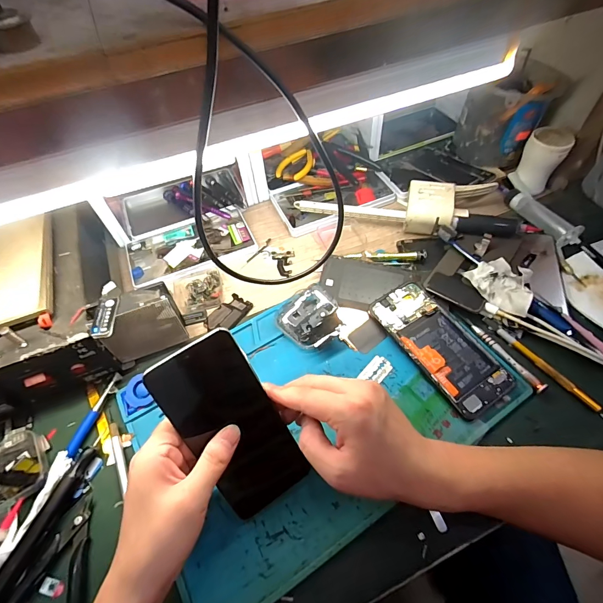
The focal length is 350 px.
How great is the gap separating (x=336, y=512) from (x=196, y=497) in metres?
0.134

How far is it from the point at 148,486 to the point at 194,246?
13.69 inches

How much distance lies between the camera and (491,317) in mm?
412

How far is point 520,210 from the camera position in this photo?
1.692 ft

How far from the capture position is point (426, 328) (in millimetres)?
400

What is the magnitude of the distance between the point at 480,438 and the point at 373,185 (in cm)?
41.1

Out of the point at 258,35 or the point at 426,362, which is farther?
the point at 426,362

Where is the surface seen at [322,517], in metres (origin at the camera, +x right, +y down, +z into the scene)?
(0.018, 0.193, 0.311)

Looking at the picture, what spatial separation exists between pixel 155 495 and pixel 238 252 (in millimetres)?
332

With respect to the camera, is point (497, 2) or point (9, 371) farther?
point (9, 371)

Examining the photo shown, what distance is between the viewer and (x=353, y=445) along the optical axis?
24.8 cm

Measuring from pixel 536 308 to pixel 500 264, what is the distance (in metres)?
0.076

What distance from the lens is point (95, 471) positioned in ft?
1.133

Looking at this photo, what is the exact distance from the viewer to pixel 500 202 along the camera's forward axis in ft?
1.733

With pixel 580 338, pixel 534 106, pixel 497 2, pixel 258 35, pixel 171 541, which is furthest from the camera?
pixel 534 106

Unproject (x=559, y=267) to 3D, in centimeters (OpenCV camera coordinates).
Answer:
(33.2, -4.4, 44.7)

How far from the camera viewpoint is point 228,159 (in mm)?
492

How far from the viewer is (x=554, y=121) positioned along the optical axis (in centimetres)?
54.0

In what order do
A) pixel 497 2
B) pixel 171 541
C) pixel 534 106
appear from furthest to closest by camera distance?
1. pixel 534 106
2. pixel 497 2
3. pixel 171 541

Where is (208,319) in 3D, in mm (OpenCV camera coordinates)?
(-118, 23, 443)

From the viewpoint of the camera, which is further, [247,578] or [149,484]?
[247,578]

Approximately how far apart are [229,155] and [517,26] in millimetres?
345

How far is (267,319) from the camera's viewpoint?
430 millimetres
